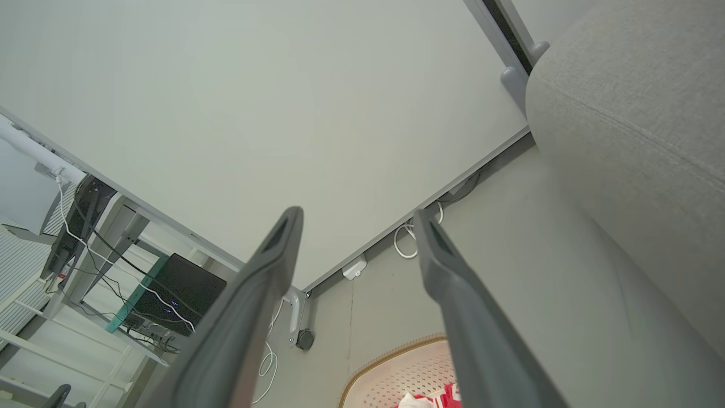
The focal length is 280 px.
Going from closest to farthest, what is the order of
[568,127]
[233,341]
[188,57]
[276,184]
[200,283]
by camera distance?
[233,341] < [568,127] < [188,57] < [276,184] < [200,283]

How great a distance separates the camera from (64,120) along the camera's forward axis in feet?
2.21

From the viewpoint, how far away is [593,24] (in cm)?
31.2

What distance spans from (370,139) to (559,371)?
23.44 inches

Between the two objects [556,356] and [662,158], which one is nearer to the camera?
[662,158]

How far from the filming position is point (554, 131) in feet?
1.11

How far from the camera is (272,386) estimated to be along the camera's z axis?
950mm

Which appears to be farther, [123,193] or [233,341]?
[123,193]

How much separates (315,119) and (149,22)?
39.6 centimetres

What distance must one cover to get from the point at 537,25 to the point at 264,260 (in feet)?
2.48

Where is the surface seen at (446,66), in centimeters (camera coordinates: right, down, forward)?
(19.8, -31.1, 61.9)

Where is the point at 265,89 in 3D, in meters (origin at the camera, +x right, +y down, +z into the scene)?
(-0.217, -0.266, 0.642)

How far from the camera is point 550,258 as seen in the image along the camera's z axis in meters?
0.54

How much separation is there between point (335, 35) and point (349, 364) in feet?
2.69

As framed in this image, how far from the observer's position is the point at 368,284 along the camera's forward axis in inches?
35.97

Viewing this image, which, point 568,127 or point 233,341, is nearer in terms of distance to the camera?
point 233,341

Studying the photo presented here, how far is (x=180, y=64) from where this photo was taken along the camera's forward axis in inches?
23.97

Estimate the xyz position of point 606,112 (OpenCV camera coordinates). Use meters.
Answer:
(0.233, -0.086, 0.250)

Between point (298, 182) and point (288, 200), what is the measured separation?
0.231 ft

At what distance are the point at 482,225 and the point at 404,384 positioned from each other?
0.42 metres

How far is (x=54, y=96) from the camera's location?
0.64 meters

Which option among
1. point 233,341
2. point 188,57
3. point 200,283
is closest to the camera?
point 233,341

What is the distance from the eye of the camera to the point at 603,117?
25.2 centimetres
